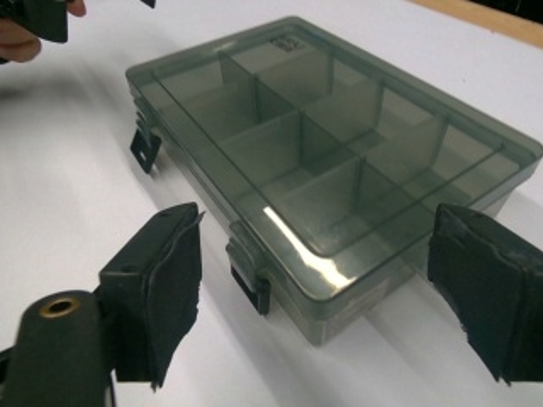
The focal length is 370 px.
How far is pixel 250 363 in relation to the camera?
0.499 feet

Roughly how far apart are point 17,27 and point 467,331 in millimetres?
321

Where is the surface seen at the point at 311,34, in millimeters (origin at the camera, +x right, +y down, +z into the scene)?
(29, -120, 260)

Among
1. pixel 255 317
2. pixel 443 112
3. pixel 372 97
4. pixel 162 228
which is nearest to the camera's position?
pixel 162 228

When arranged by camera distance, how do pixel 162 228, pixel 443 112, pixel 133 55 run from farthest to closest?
1. pixel 133 55
2. pixel 443 112
3. pixel 162 228

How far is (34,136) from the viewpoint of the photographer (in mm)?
272

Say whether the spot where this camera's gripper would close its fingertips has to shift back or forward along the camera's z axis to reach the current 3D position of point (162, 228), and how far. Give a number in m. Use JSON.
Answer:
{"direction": "back", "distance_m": 0.026}

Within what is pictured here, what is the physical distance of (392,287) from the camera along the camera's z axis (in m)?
0.163

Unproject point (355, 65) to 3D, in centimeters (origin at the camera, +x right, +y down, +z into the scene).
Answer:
(5.5, -9.0, 23.8)

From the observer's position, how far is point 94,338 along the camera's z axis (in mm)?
59

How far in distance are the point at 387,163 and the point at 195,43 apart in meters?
0.270

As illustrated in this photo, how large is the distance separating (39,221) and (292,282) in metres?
0.165

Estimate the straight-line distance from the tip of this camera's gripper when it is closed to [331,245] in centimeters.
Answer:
2.6

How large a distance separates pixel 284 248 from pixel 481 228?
0.070 metres

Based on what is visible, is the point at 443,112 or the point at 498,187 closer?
the point at 498,187

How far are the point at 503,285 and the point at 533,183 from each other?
7.05 inches

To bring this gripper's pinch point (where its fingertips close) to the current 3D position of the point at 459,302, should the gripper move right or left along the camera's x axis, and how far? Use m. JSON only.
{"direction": "right", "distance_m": 0.031}

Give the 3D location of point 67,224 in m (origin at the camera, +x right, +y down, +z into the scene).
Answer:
(-0.115, 0.012, 0.211)

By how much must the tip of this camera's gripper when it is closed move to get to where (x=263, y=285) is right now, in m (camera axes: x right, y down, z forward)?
(-0.016, 0.026, 0.036)

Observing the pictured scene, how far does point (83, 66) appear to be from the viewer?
0.342 meters

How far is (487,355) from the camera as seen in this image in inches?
2.93

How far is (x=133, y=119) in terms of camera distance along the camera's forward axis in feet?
0.918

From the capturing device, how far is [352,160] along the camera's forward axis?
170mm

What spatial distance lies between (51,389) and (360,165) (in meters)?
0.143

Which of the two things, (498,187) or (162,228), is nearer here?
(162,228)

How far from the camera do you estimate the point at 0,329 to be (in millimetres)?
170

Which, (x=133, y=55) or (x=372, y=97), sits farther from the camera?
(x=133, y=55)
